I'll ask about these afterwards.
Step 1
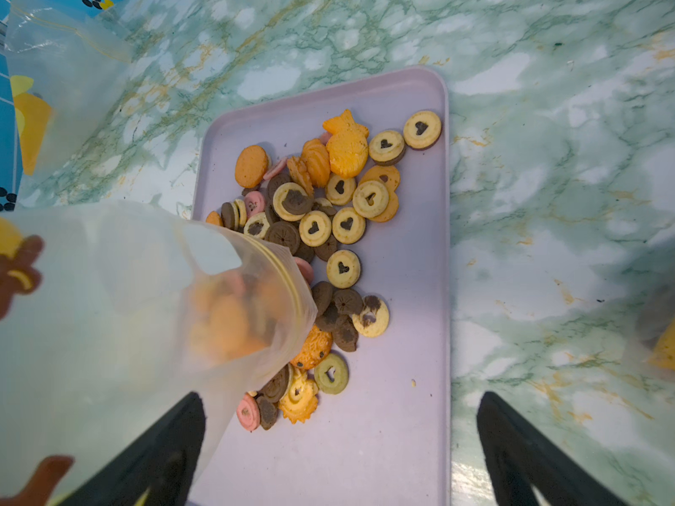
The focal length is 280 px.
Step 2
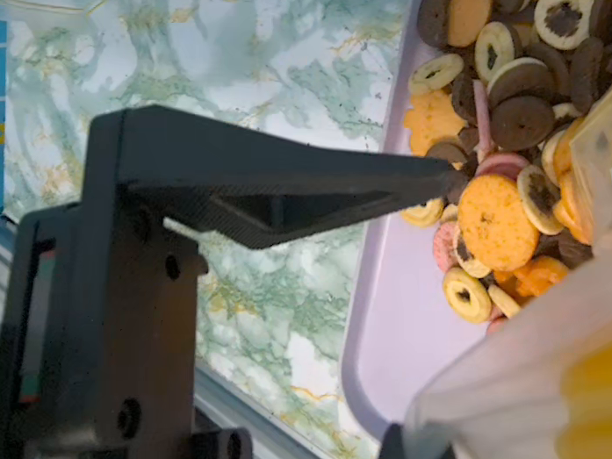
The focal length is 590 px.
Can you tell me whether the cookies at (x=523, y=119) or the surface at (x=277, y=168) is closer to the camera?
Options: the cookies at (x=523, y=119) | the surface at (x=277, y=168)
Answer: the surface at (x=277, y=168)
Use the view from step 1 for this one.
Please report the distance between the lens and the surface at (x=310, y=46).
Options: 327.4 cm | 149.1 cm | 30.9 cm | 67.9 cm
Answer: 30.9 cm
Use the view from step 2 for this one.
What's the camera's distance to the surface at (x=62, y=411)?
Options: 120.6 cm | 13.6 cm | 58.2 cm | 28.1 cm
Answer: 13.6 cm
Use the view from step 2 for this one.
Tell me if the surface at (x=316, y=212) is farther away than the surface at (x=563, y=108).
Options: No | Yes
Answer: No
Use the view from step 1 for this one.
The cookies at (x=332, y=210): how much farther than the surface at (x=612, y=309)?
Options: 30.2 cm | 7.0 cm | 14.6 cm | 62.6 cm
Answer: 7.0 cm
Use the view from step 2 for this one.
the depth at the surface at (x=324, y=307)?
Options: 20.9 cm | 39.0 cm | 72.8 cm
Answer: 39.0 cm
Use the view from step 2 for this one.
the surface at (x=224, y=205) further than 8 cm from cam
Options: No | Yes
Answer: Yes
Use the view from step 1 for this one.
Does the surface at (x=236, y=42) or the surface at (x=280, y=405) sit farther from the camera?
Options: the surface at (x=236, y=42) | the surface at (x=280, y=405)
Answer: the surface at (x=236, y=42)
